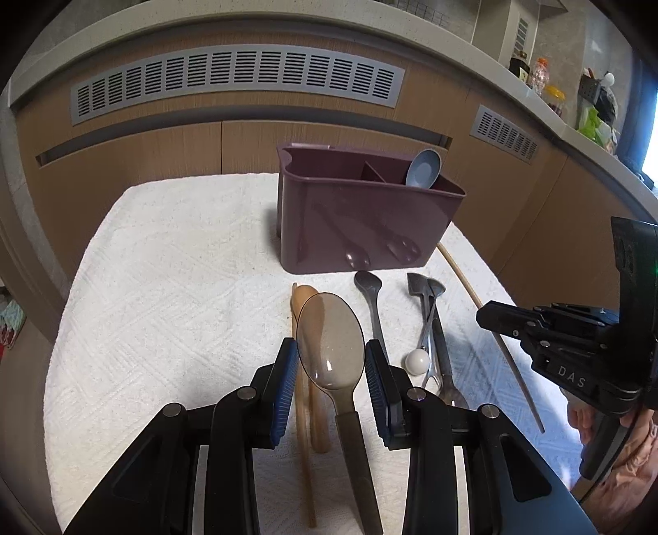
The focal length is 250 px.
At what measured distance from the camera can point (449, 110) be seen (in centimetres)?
37.8

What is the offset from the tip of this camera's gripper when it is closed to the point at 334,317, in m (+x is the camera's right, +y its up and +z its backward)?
(0.002, 0.016, 0.008)

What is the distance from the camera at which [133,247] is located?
0.231 metres

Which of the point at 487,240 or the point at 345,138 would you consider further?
the point at 487,240

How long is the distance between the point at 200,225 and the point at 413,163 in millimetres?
266

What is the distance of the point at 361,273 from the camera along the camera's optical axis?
0.875 ft

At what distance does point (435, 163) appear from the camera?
259 millimetres

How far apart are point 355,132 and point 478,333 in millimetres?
371

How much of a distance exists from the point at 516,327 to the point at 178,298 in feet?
0.926

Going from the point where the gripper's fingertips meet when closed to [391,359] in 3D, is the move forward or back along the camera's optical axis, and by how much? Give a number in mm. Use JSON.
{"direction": "forward", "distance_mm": 75}

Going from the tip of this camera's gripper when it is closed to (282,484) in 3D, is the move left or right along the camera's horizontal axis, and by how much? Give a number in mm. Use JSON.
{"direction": "left", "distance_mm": 30}

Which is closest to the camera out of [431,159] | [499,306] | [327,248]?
[499,306]

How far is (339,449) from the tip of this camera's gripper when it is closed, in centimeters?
8.5

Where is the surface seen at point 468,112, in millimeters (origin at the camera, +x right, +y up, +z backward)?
(287, 343, -383)

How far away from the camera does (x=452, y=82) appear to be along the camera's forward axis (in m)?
0.330

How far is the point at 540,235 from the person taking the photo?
1.914ft

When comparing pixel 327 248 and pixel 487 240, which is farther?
pixel 487 240

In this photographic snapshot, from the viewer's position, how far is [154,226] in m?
0.262

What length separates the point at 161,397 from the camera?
0.142m

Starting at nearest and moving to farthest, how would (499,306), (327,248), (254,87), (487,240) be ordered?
(499,306)
(327,248)
(254,87)
(487,240)

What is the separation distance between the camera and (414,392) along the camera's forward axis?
0.074 meters

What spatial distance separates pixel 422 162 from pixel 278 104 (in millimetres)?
245

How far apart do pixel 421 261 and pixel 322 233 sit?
13.7cm

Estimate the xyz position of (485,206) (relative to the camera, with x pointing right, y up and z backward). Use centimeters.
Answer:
(43.4, 20.1, -58.9)

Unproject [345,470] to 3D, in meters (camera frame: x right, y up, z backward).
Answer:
(0.011, -0.130, -0.135)

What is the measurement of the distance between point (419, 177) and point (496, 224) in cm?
56.6

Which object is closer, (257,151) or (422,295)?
(422,295)
